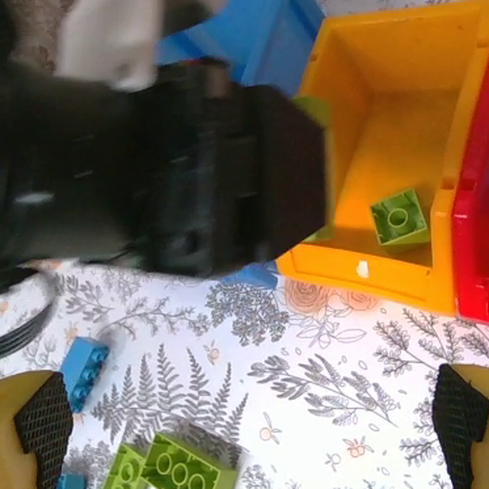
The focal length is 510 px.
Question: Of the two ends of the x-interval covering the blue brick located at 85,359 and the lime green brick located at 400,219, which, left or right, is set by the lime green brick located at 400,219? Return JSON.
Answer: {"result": "right"}

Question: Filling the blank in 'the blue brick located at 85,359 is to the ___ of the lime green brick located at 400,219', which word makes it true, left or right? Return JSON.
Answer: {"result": "left"}

